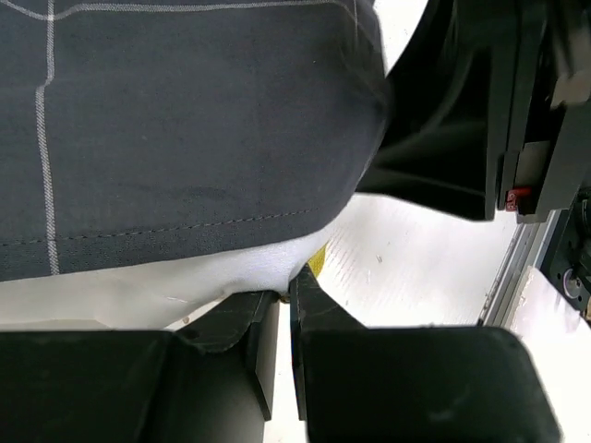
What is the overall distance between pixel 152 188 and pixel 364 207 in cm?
18.1

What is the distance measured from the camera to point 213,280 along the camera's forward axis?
11.4 cm

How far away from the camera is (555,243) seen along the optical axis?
0.362 metres

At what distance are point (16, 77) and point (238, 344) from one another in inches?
4.36

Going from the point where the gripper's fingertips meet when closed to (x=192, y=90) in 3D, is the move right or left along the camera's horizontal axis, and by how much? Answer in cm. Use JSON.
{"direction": "left", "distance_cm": 2.7}

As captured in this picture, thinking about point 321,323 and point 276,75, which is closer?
point 321,323

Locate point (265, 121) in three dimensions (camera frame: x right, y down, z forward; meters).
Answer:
(-0.010, -0.033, 0.114)

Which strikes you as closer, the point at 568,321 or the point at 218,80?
the point at 218,80

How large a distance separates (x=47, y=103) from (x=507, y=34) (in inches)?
4.97

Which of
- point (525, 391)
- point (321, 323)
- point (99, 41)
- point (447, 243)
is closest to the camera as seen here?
point (525, 391)

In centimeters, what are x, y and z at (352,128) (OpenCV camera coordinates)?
(1.9, -3.3, 12.4)

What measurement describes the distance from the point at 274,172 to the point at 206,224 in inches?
1.04

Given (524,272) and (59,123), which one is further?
(524,272)

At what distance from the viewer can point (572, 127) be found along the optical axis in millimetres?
101

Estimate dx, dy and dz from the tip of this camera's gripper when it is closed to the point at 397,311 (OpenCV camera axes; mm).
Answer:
(80, 47, 117)

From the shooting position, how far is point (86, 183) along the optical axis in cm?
10.4

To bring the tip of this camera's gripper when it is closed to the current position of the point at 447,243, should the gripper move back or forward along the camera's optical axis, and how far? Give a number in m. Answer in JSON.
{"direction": "forward", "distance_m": 0.146}

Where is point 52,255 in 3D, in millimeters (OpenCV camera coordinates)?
(-69, 8, 101)

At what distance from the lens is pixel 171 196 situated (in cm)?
10.6

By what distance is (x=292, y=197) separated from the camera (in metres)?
0.113

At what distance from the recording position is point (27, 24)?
11.5cm

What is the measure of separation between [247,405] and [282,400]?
174 mm

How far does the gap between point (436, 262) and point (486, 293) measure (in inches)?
2.57

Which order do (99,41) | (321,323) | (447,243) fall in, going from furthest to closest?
1. (447,243)
2. (99,41)
3. (321,323)

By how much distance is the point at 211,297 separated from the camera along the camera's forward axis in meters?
0.122

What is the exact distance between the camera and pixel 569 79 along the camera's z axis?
8.4 cm

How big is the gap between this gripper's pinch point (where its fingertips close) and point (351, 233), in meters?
0.114
